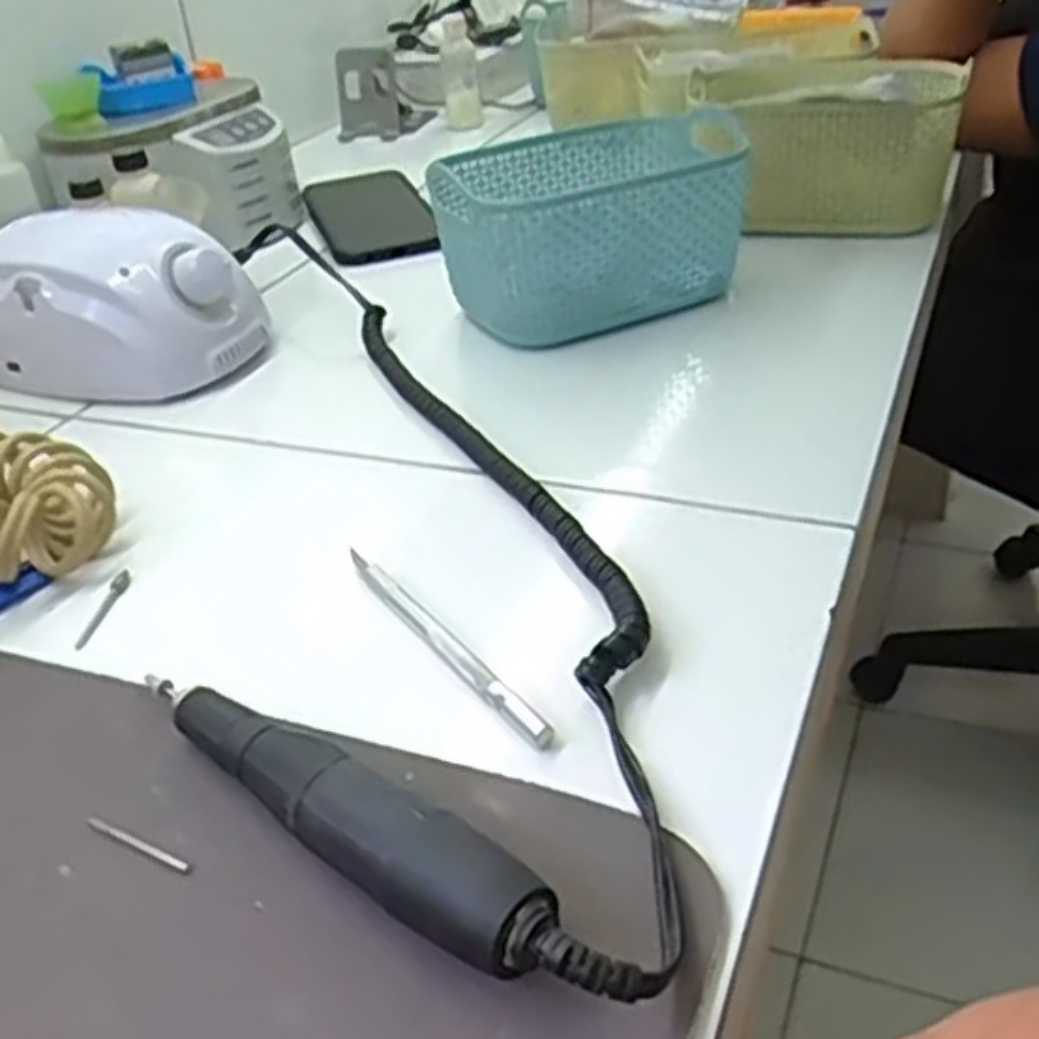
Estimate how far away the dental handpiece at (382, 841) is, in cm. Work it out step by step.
Edges: (148, 678), (668, 984)
Actual size ~ 16.3 cm
Size in pixels = sqrt((668 - 148)**2 + (984 - 678)**2) = 603 px
Focal length ~ 1090 px
Depth = focal length * actual size / size in pixels = 1090 * 16.3 / 603 = 29.5 cm
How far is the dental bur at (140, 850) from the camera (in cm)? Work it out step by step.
Edges: (87, 820), (191, 872)
Actual size ~ 3.4 cm
Size in pixels = sqrt((191 - 87)**2 + (872 - 820)**2) = 116 px
Depth = focal length * actual size / size in pixels = 1090 * 3.4 / 116 = 31.9 cm
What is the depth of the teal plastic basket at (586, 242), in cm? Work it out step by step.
Edges: (442, 255), (747, 189)
Actual size ~ 18.0 cm
Size in pixels = sqrt((747 - 442)**2 + (255 - 189)**2) = 312 px
Depth = focal length * actual size / size in pixels = 1090 * 18.0 / 312 = 62.9 cm
